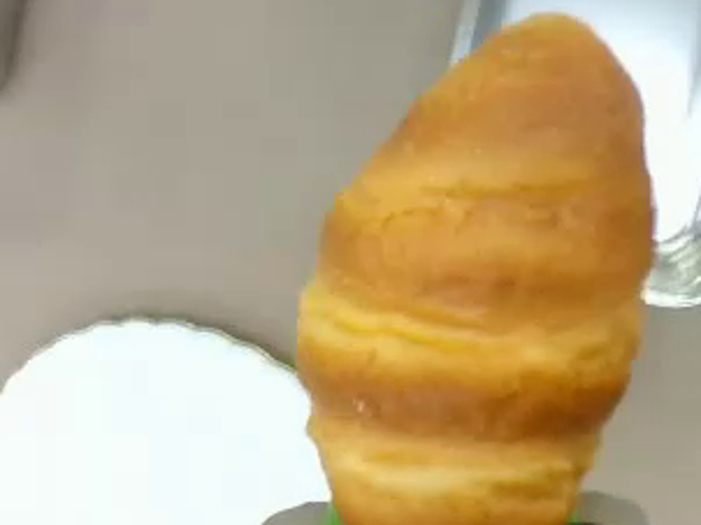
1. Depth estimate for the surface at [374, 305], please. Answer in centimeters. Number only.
10.9
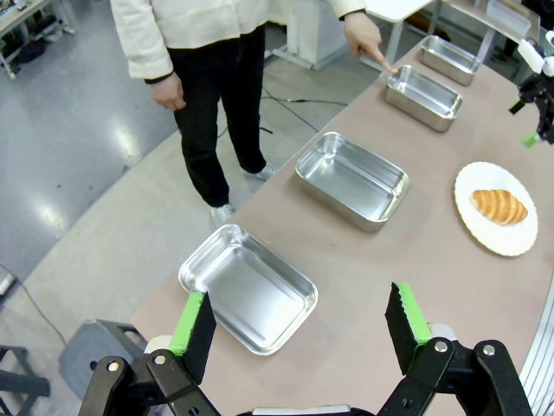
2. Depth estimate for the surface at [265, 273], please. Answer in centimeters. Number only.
48.5
